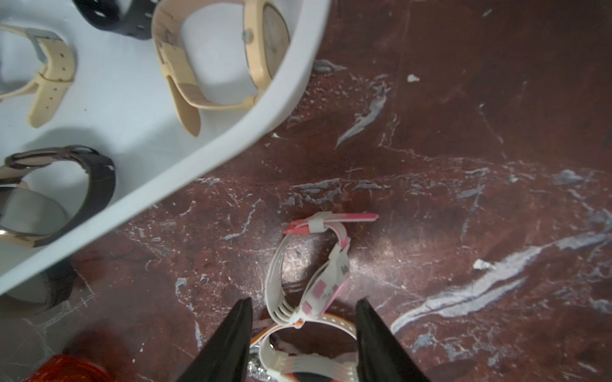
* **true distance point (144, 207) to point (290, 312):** 0.11 m
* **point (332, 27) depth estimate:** 0.11 m
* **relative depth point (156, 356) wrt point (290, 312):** 0.03 m
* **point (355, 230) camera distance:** 0.13 m
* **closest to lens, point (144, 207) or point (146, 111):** Point (144, 207)
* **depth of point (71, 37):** 0.13 m
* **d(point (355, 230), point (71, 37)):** 0.20 m
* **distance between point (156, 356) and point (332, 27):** 0.25 m
